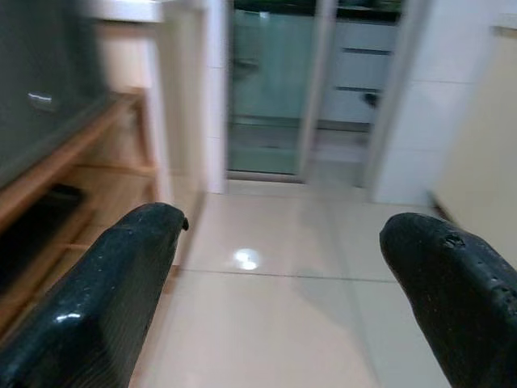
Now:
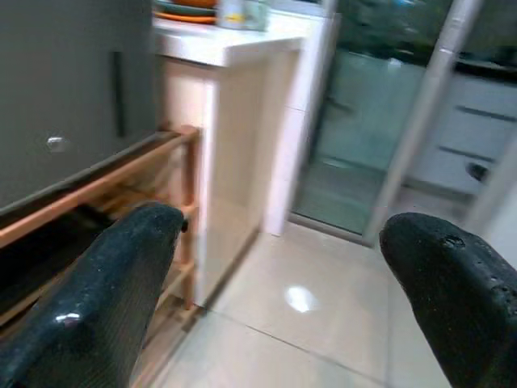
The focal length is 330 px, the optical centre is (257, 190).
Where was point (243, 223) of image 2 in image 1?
[190, 184]
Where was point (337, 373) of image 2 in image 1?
[305, 284]
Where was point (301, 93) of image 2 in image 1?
[214, 51]
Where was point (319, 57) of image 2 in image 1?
[223, 14]
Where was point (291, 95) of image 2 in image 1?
[205, 55]
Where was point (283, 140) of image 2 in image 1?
[207, 100]
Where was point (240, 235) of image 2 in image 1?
[190, 196]
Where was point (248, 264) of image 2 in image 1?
[202, 224]
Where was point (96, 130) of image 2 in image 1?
[65, 90]
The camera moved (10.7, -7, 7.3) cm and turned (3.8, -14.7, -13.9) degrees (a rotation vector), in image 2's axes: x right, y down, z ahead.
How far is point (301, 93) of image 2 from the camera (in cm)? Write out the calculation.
Same point in image 1: (214, 51)
Lens distortion: small
Corrected for the turn = (214, 51) rotated by (-3.8, 14.7, 13.9) degrees = (330, 79)
Shift in x = 330 − 301 = 29 px
Pixels from centre = 330 − 257 = 73 px
Depth = (focal length × move right − pixels from centre × move ahead) ÷ shift = (330 × 10.7 − 73 × 7.3) ÷ 29 = (3531 − 532.9) ÷ 29 = 2998.1 ÷ 29 = 103.4 cm
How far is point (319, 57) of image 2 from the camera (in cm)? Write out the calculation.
Same point in image 1: (223, 14)
Lens distortion: small
Corrected for the turn = (223, 14) rotated by (-3.8, 14.7, 13.9) degrees = (348, 45)
Shift in x = 348 − 319 = 29 px
Pixels from centre = 348 − 257 = 91 px
Depth = (focal length × move right − pixels from centre × move ahead) ÷ shift = (330 × 10.7 − 91 × 7.3) ÷ 29 = (3531 − 664.3) ÷ 29 = 2866.7 ÷ 29 = 98.9 cm
